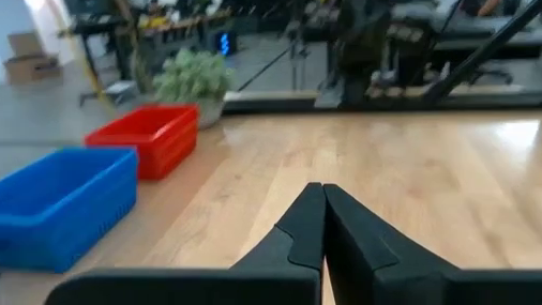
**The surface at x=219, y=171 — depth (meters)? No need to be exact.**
0.52 meters.

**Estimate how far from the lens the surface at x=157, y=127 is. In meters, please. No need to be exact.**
0.62 meters.

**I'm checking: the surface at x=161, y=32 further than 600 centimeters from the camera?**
No.

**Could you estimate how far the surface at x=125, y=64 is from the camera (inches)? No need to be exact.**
153 inches.

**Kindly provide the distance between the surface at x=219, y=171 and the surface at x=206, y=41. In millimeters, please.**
4447 millimeters.

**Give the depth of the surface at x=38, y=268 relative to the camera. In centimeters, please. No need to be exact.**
35 centimeters.

